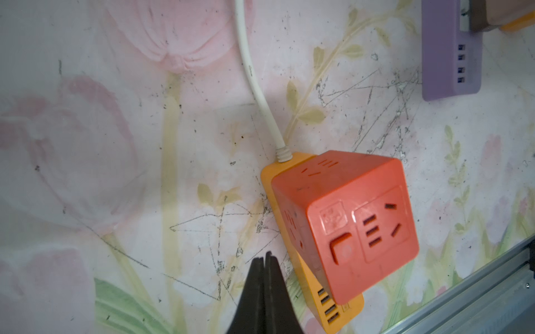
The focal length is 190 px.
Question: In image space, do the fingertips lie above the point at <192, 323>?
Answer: Yes.

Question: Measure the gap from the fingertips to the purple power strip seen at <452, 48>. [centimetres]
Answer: Roughly 27.6 cm.

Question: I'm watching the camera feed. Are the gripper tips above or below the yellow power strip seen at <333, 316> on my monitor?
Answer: In the shot, the gripper tips are above the yellow power strip seen at <333, 316>.

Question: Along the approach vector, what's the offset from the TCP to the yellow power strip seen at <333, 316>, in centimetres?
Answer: 3.3 cm in the pointing direction.

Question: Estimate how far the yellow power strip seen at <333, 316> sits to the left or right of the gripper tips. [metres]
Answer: Looks like 0.065 m right.

